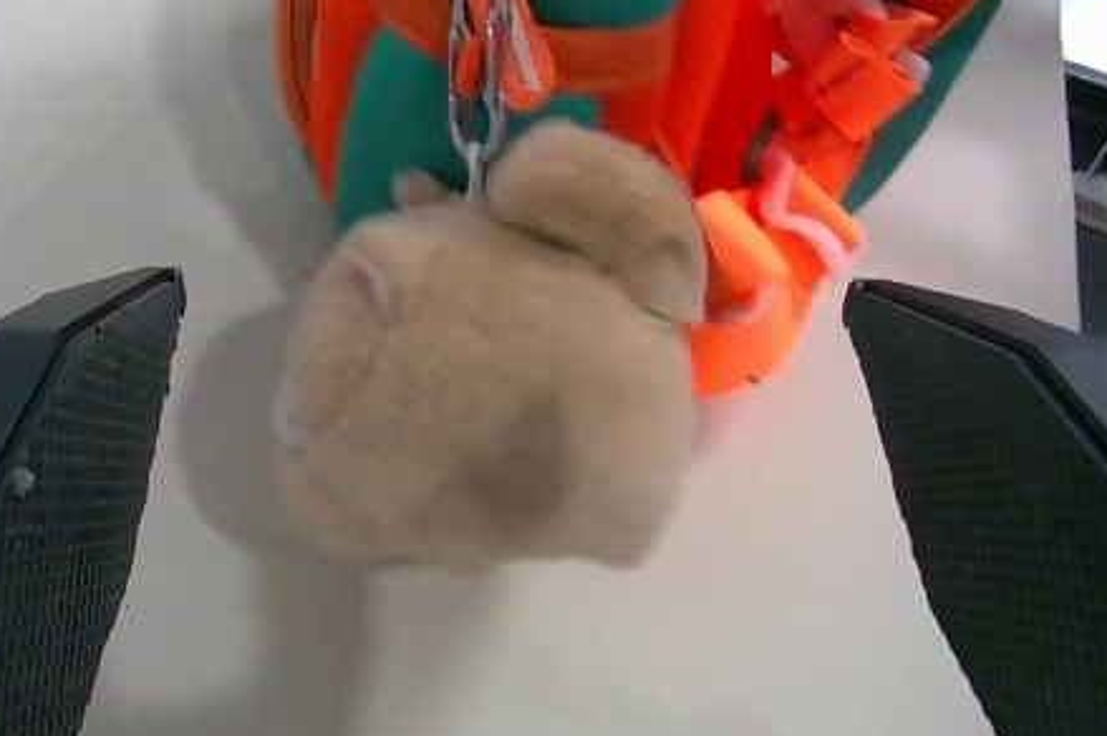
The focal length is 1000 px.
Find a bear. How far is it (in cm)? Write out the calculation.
Pixel: (490, 354)
Edge pixels: (475, 567), (506, 147)
Size in the image = sqrt((506 - 475)**2 + (567 - 147)**2) = 421 px
True size ~ 6.2 cm
Distance from the camera = focal length * true size / size in the image = 1000 * 6.2 / 421 = 14.7 cm
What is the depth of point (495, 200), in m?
0.147
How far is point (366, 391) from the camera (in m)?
0.138
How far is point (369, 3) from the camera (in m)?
0.171
